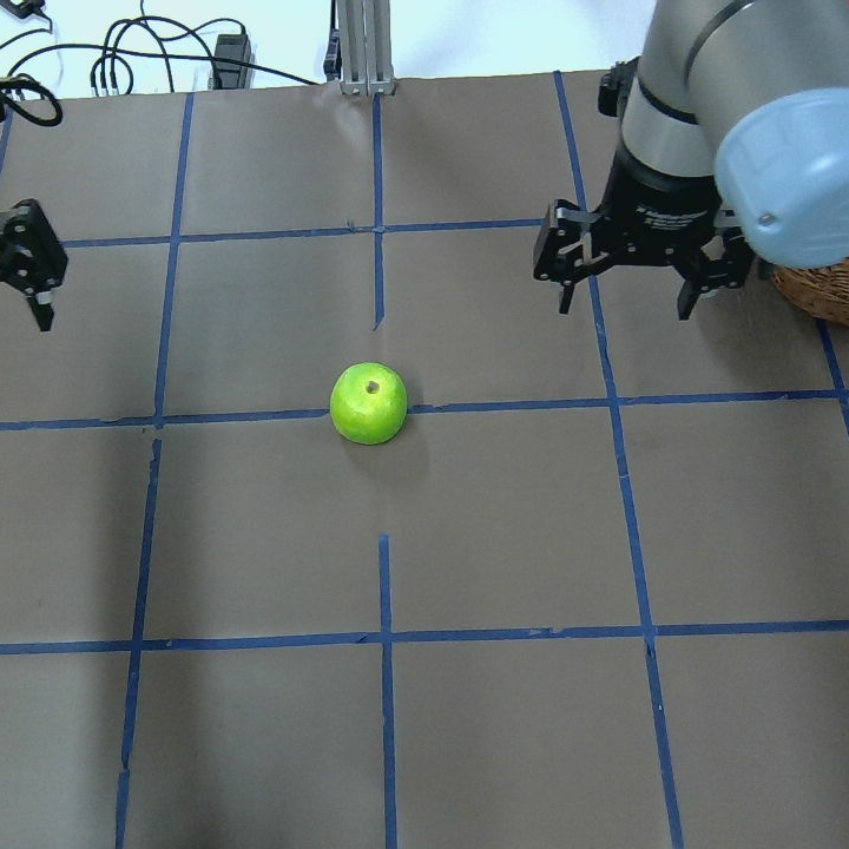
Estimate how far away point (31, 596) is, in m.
0.823
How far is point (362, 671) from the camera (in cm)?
77.3
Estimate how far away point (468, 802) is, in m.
0.719
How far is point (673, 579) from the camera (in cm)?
79.6
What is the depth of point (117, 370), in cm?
92.0
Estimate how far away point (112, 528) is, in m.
0.849
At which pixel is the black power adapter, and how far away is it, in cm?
(236, 47), 119.5 cm
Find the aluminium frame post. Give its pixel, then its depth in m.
(363, 26), 0.974 m
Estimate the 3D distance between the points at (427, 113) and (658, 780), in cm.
79.8
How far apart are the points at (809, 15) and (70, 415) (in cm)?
76.9
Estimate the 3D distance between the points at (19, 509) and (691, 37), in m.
0.749
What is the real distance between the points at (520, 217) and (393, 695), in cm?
56.3
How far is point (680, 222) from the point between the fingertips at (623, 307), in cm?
14.1
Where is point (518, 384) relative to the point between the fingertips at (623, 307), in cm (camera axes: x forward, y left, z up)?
22.9, 4.0, -5.1
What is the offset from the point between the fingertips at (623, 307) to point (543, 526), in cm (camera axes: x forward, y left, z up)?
16.9, 2.7, -19.6
